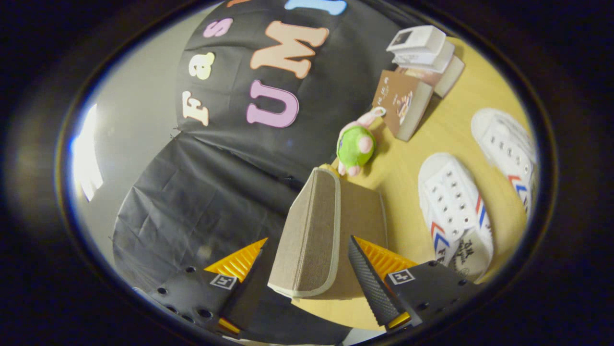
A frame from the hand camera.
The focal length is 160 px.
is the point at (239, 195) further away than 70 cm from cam yes
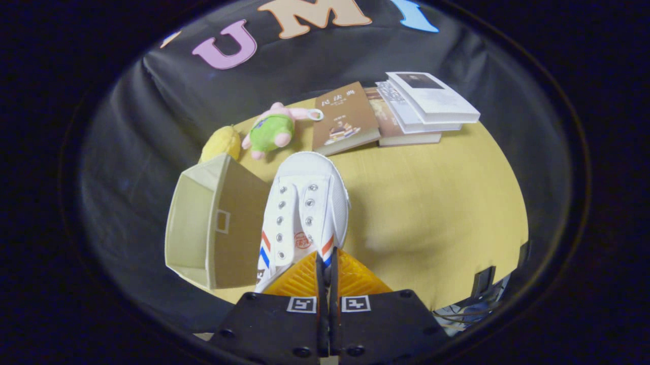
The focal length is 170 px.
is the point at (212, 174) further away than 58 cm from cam no
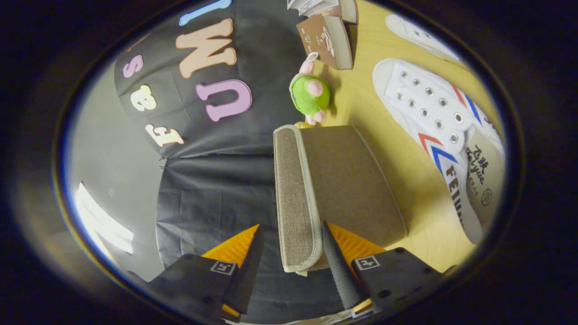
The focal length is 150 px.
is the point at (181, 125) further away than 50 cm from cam yes
